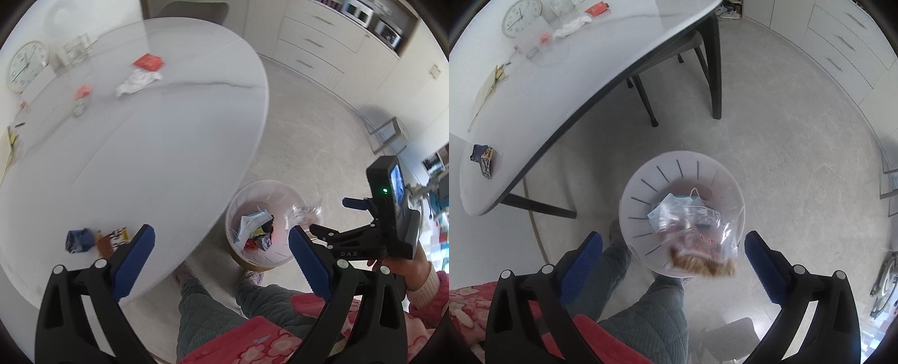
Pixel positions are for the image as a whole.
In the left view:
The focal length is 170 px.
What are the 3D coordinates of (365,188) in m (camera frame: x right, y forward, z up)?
(1.234, 1.095, -0.053)

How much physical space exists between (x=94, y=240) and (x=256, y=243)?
1.660 ft

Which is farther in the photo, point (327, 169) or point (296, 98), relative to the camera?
point (296, 98)

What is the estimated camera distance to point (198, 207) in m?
0.23

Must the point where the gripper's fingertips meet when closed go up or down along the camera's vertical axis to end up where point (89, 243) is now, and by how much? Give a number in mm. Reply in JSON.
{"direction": "down", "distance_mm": 53}

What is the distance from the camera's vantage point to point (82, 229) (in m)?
0.20

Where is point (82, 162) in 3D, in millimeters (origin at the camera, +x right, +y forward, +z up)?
(-256, 244, 37)

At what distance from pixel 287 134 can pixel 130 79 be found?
3.832ft

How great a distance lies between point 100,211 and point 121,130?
0.15 meters

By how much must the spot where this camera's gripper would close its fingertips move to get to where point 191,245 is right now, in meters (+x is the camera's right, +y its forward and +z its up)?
(-0.039, 0.083, -0.048)

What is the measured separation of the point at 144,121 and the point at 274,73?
172.6cm

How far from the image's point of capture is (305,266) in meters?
0.08

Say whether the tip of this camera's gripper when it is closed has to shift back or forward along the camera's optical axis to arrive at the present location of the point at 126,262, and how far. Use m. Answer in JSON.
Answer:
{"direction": "back", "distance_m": 0.059}

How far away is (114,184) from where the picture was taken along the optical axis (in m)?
0.23

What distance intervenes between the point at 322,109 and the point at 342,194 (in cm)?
85.0

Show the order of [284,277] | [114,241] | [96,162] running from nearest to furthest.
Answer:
[114,241], [96,162], [284,277]

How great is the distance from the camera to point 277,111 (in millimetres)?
1283

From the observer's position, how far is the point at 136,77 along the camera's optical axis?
29.2 cm

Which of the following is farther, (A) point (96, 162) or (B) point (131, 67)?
(B) point (131, 67)

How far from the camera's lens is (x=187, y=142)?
26.6 centimetres

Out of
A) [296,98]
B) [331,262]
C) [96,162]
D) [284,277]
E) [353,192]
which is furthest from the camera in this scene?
[296,98]

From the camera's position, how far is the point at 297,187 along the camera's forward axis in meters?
1.06

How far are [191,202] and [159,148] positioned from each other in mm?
103

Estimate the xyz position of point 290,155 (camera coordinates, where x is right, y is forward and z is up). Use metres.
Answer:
(0.489, 1.141, 0.188)

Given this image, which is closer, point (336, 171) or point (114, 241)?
point (114, 241)

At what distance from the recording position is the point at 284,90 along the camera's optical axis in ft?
4.57

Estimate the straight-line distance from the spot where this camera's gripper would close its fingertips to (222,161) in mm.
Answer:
143
